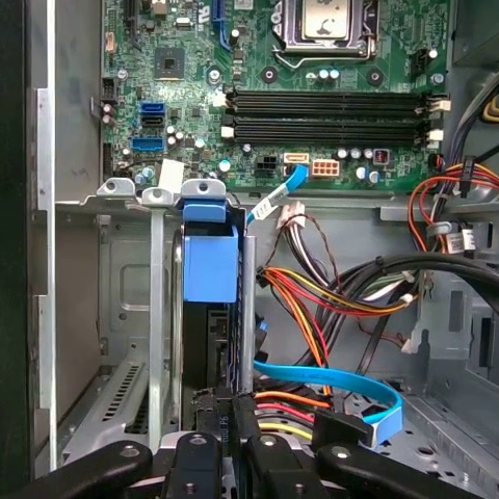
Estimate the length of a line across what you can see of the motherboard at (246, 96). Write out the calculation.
Real span ≈ 24.0 cm
Edges: (102, 96), (444, 96)
Apparent span = 444 - 102 = 342 px
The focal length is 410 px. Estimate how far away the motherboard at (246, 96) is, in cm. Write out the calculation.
Distance = focal length · real span / apparent span = 410 · 24.0 / 342 = 28.8 cm
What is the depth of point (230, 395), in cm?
16.0
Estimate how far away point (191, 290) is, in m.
0.164
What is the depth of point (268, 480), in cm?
9.3
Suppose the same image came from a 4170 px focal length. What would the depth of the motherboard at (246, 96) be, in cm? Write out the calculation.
Distance = focal length · real span / apparent span = 4170 · 24.0 / 342 = 292.6 cm
